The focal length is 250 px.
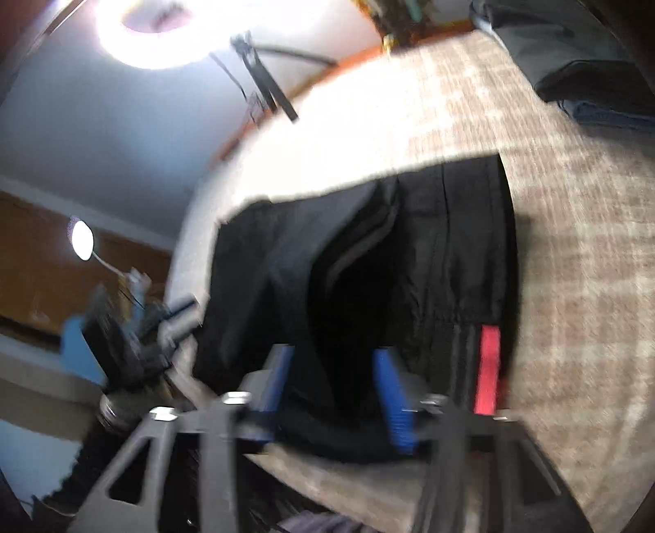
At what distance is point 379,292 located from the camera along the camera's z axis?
162 millimetres

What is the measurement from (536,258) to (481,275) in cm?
4.1

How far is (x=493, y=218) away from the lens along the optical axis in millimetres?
123

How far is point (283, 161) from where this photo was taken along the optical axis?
0.306m

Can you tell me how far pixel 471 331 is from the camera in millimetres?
122

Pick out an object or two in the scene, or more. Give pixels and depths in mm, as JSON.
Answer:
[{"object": "red tag", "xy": [489, 369], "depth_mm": 111}]

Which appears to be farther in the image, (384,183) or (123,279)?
(123,279)

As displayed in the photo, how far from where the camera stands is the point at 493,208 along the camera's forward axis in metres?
0.123

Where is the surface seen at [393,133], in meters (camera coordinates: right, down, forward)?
(0.060, -0.140, 0.202)

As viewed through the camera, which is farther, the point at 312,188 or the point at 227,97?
the point at 227,97

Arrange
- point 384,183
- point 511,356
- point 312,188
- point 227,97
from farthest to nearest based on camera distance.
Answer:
point 227,97 → point 312,188 → point 384,183 → point 511,356

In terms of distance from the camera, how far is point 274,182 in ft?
0.999

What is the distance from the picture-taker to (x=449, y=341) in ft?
0.423

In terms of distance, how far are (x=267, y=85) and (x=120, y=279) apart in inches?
33.04

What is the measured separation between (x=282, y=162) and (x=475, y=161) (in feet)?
0.823

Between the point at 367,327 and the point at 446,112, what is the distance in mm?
200

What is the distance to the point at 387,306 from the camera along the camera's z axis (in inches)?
6.33

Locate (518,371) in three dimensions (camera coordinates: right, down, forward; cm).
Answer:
(10.6, 5.0, 10.6)
